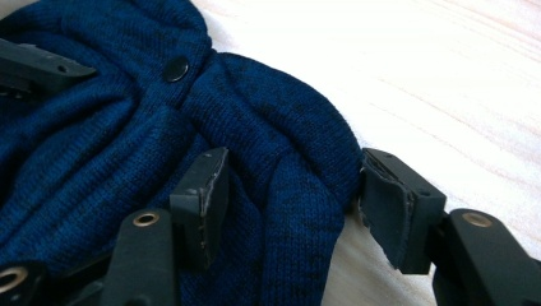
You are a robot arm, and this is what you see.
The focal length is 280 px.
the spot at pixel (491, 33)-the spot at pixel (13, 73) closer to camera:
spot at pixel (13, 73)
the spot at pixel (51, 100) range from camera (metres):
0.093
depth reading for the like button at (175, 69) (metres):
0.096
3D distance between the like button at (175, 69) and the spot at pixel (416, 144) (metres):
0.099
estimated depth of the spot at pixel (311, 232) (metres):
0.075
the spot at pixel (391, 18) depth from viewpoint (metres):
0.136
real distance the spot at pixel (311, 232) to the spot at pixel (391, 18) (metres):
0.118
